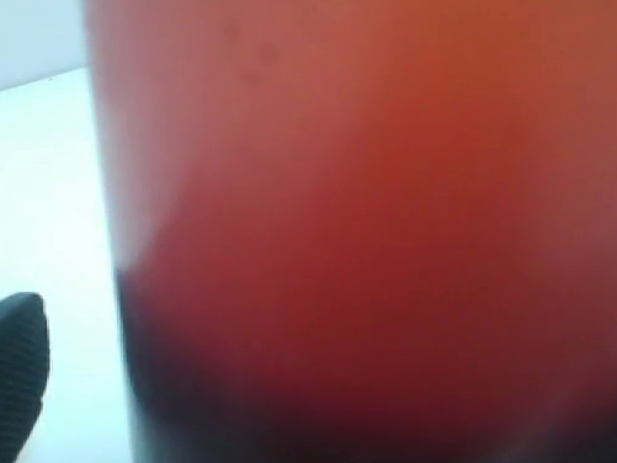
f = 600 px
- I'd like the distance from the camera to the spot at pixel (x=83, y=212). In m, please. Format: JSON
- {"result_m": 0.208}
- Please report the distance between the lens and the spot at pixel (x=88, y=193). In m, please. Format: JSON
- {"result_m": 0.218}
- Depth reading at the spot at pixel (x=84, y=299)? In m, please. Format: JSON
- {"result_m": 0.173}
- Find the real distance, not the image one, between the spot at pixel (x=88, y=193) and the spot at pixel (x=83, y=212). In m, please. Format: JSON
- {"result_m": 0.012}
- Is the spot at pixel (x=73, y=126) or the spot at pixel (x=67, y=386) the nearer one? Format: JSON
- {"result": "spot at pixel (x=67, y=386)"}
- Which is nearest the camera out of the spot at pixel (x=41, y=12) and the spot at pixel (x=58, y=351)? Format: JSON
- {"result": "spot at pixel (x=58, y=351)"}
